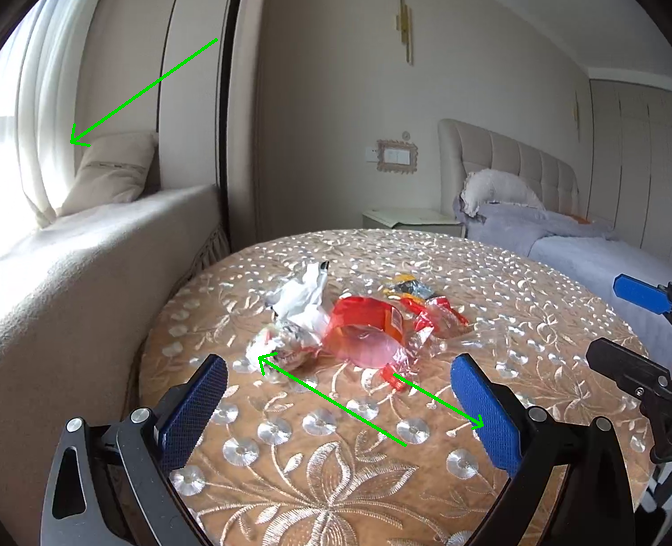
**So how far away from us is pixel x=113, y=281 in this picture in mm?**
216 mm

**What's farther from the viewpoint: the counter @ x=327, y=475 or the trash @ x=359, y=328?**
The trash

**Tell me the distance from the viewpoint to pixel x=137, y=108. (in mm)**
743 mm

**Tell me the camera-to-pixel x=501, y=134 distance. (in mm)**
1551 mm

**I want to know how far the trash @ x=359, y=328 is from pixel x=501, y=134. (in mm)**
2072 mm

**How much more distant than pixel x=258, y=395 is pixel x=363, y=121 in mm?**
1183 mm

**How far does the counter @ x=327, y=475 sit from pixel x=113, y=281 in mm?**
268 mm

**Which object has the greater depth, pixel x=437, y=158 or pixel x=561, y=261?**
Pixel x=437, y=158

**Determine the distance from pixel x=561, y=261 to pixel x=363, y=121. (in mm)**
1235 mm

